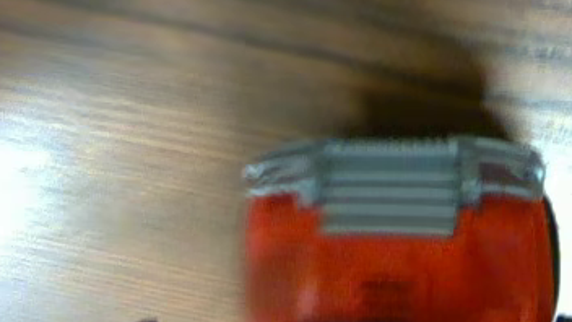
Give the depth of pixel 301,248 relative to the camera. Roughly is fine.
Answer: 3 inches
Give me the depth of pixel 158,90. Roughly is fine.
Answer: 5 inches
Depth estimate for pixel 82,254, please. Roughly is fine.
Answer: 6 inches
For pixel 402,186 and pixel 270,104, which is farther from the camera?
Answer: Pixel 270,104
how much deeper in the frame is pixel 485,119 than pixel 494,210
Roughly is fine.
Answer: 1 inch
